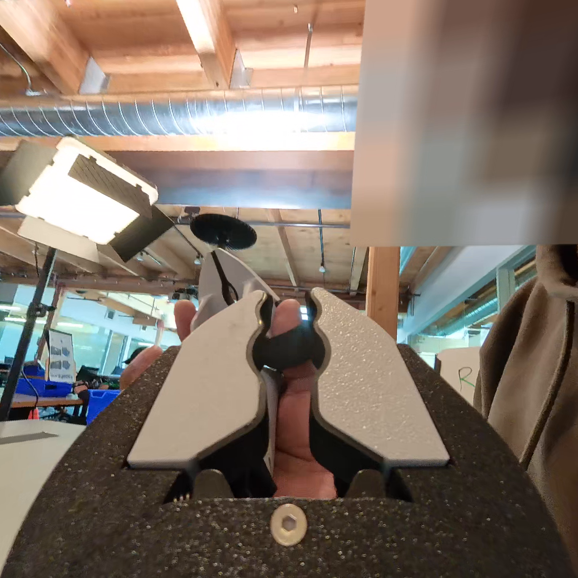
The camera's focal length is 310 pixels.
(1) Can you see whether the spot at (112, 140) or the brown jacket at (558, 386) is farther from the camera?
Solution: The spot at (112, 140) is further.
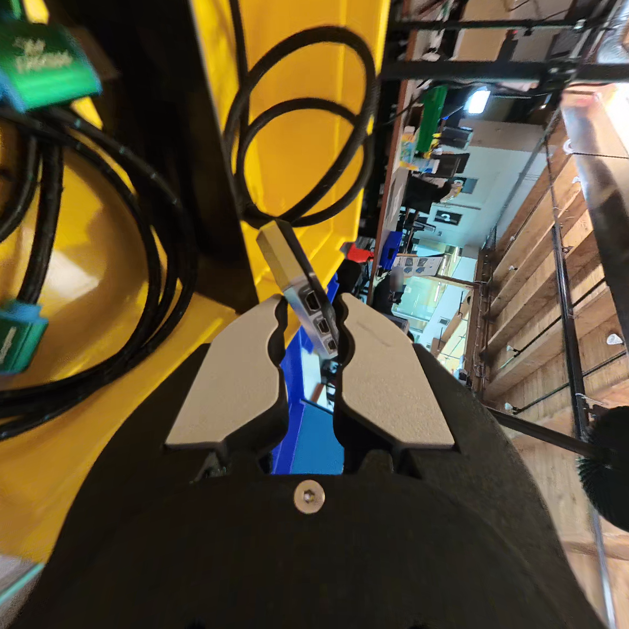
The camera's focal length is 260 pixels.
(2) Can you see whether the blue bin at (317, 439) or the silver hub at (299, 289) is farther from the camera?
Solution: The blue bin is further.
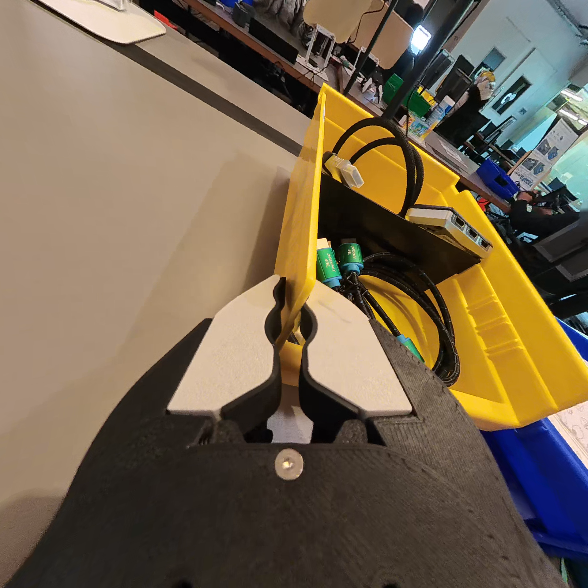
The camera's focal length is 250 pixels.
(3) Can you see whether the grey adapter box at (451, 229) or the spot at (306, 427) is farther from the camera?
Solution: The grey adapter box at (451, 229) is further.
